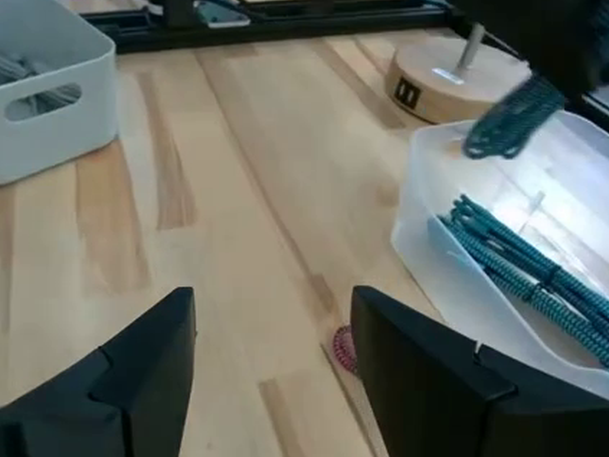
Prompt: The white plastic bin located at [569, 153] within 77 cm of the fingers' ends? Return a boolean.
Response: True

